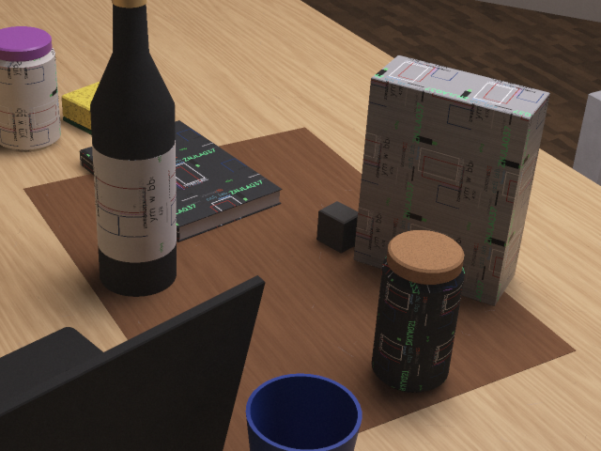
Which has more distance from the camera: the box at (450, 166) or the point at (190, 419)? the box at (450, 166)
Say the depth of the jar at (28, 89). roughly 122.1 cm
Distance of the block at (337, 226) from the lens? roughly 110.5 cm
